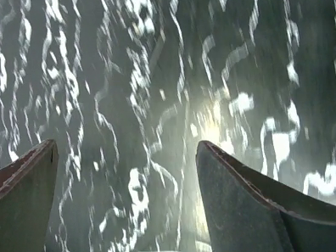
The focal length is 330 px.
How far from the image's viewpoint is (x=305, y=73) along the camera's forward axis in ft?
0.911

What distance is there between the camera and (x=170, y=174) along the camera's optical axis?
1.146ft

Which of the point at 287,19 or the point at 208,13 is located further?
the point at 208,13

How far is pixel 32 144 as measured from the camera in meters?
0.448

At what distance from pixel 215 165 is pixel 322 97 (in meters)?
0.189

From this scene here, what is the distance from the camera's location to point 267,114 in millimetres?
296

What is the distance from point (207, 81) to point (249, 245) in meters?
0.239

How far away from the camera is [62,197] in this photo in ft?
1.414

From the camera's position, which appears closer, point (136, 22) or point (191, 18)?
point (191, 18)

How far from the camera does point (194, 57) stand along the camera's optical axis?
321mm

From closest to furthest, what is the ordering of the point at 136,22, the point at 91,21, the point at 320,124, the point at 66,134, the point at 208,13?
1. the point at 320,124
2. the point at 208,13
3. the point at 136,22
4. the point at 91,21
5. the point at 66,134

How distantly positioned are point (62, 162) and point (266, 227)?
0.381 meters

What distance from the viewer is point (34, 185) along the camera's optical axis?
0.107 meters

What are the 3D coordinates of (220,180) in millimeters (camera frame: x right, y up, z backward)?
(17, -18, -114)

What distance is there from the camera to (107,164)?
38.7 centimetres

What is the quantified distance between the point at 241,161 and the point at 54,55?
0.262 meters

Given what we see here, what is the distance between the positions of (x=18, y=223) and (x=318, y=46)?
256mm

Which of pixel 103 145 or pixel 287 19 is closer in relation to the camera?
pixel 287 19

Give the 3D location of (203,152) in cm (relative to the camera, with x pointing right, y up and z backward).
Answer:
(1.4, -1.1, -14.1)

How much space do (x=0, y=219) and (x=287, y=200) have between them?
0.233 feet

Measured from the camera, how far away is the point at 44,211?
0.123 meters

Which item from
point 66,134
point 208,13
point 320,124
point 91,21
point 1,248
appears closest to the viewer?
point 1,248

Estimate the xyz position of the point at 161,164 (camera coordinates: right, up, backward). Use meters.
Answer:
(-0.008, -0.040, -0.353)
